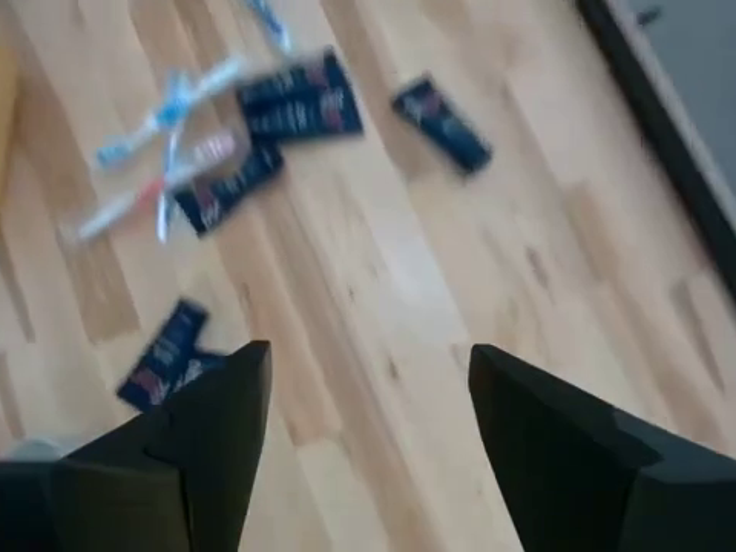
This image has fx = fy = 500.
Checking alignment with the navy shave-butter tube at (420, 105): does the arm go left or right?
right
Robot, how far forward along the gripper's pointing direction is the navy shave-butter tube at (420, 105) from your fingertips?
383 millimeters
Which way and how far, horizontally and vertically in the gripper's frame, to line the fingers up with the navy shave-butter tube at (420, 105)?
right: 76 millimeters, up: 44 millimeters
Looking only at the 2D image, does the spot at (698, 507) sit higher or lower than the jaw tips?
lower
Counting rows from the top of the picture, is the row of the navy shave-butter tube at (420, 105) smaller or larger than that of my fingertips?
smaller
